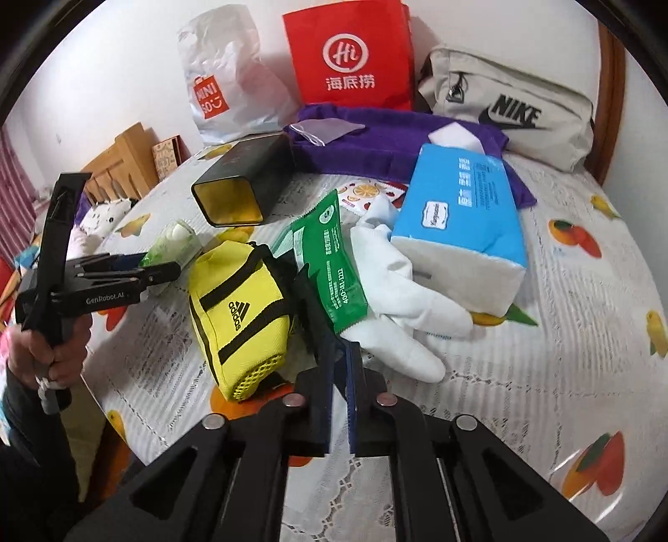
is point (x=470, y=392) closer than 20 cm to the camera Yes
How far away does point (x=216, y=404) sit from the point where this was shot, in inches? 5.7
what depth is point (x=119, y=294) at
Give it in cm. 14.2
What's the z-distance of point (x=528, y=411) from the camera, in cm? 11.4
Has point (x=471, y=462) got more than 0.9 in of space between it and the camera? Yes
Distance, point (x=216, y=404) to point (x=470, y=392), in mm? 164
